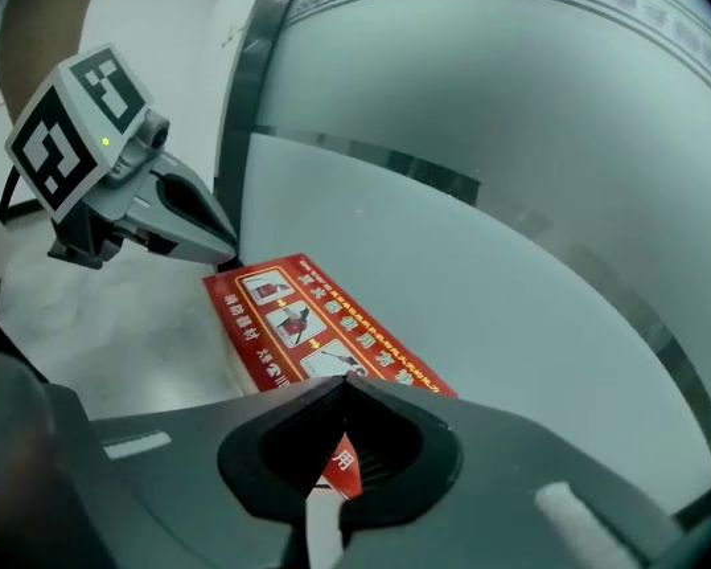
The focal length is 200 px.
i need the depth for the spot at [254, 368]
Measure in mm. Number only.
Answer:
192
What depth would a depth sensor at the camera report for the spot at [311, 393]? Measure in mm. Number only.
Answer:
86
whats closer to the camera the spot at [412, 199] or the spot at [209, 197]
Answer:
spot at [209, 197]
